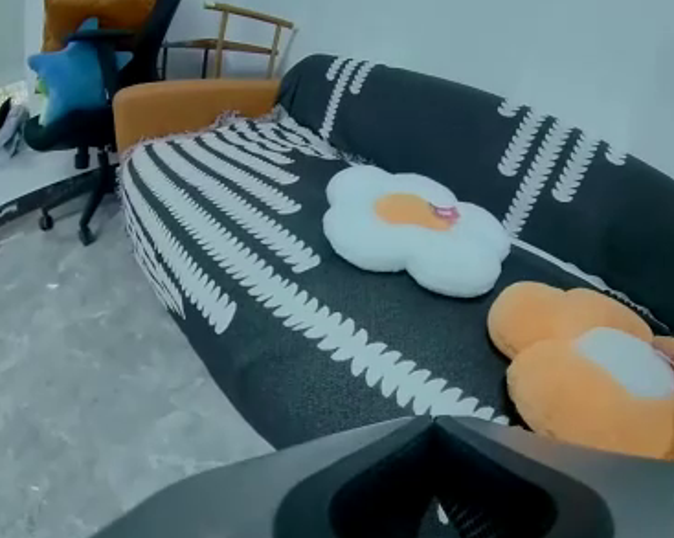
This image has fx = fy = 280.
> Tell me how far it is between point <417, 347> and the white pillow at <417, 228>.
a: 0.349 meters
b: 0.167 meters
b
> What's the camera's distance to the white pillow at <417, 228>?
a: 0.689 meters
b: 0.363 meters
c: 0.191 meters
b
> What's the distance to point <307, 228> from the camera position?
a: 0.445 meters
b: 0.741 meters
a
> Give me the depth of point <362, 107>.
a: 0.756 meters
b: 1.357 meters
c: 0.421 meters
a
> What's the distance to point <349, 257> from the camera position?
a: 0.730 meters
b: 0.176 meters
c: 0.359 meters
c
